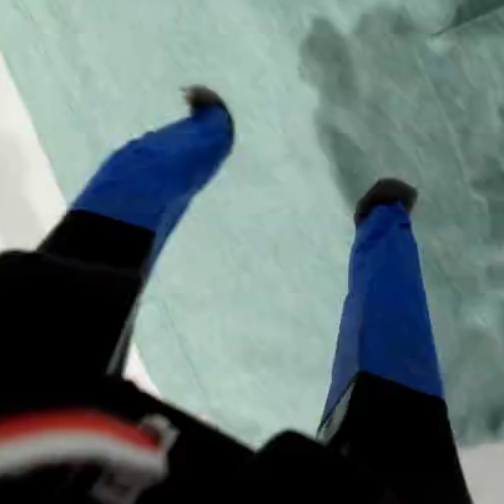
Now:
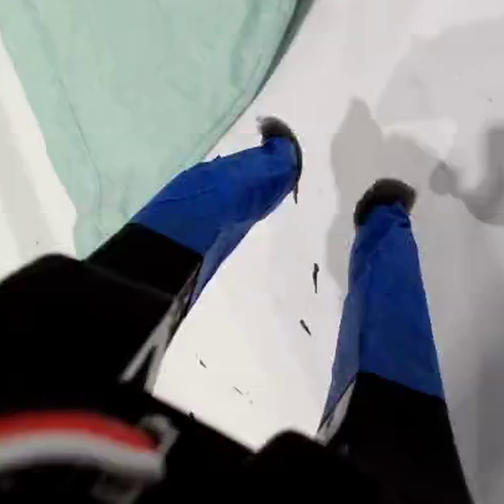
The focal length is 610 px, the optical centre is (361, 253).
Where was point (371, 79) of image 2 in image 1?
out of view
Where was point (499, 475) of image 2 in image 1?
out of view
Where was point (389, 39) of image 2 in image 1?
out of view
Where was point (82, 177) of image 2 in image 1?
[229, 381]
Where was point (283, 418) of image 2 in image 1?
out of view
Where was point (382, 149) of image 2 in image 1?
out of view
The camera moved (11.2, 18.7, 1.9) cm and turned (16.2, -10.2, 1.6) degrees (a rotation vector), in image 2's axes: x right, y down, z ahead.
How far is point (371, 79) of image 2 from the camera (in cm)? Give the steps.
Match in image 1: out of view, so can't triangulate
Estimated depth ≈ 18.3 cm
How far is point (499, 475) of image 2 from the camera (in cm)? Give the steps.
Match in image 1: out of view, so can't triangulate
Estimated depth ≈ 17.7 cm
